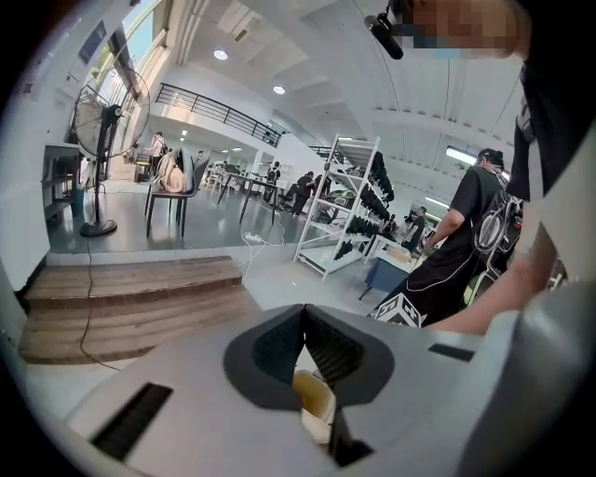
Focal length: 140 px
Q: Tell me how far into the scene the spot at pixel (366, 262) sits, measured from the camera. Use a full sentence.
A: In camera coordinates, the spot at pixel (366, 262) has a depth of 10.2 ft.
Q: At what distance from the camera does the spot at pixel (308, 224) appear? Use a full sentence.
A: In this image, the depth of the spot at pixel (308, 224) is roughly 6.6 ft.
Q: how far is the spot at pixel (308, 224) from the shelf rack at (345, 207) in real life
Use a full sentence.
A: From the shelf rack at (345, 207) to the spot at pixel (308, 224) it is 1.9 ft.
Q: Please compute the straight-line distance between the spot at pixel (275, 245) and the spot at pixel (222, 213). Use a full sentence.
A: From the spot at pixel (275, 245) to the spot at pixel (222, 213) it is 4.0 ft.
